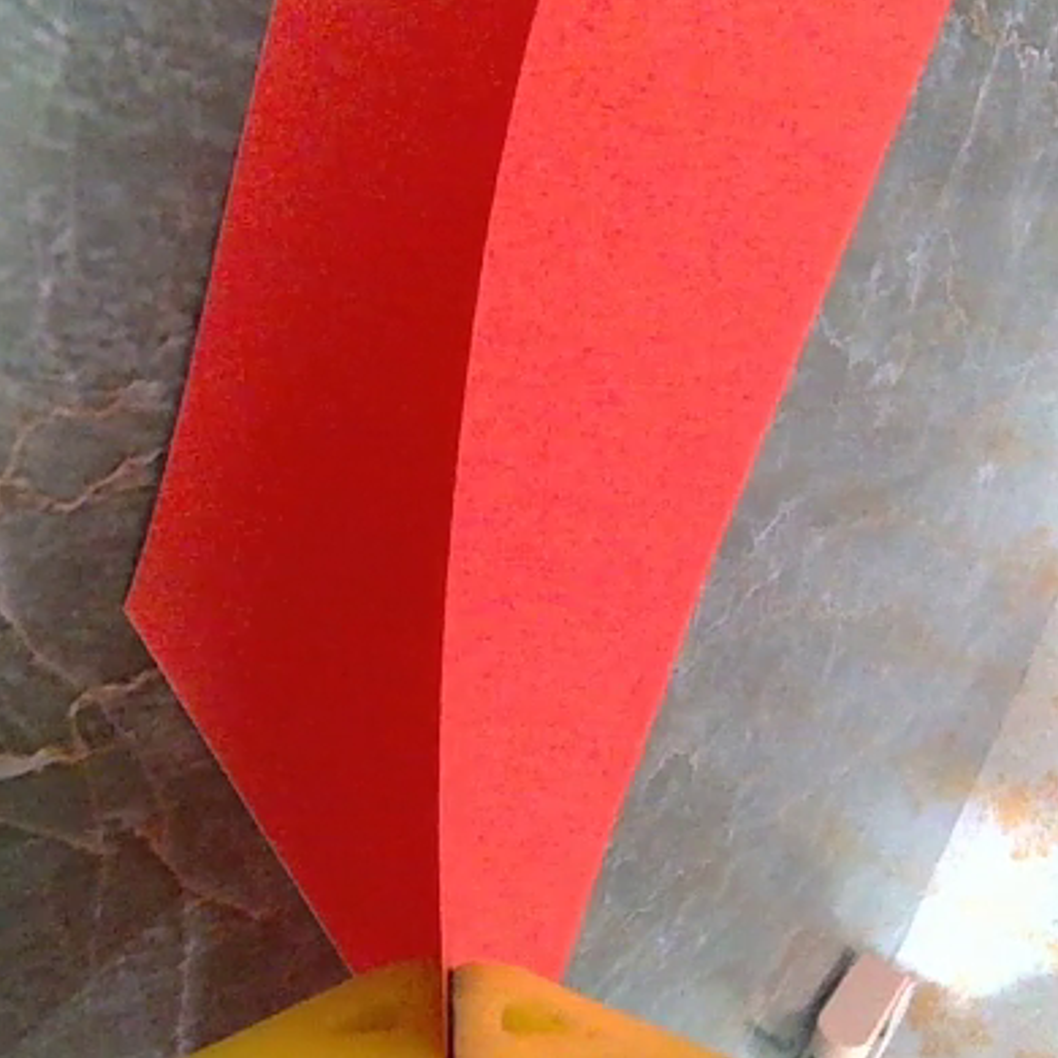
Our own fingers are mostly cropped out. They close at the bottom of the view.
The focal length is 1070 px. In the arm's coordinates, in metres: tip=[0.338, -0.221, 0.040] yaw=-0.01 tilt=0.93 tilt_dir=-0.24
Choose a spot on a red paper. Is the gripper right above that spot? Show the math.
Red paper: at (530, 470)
Going straight down, the gripper lands at: (259, 873)
Gap right in the image ≈ 0.040 m
Gap up in the image ≈ 0.029 m
Image right, in the arm's axes = (cos(yaw), sin(yaw)) = (cos(-0.01), sin(-0.01)) = (1.000, -0.010)
Image up, in the arm's axes = (-sin(yaw), cos(yaw)) = (0.010, 1.000)
Move = gap right × image right + gap up × image up = 0.040 × (1.000, -0.010) + 0.029 × (0.010, 1.000) = (0.040, 0.029) m
Goal = tip + move = (0.338, -0.221) + (0.040, 0.029) = (0.378, -0.192) m
Distance to move = √(0.040² + 0.029²) = 0.049 m
Lined up (within 0.02 m)? 0.049 ≥ 0.02, so no
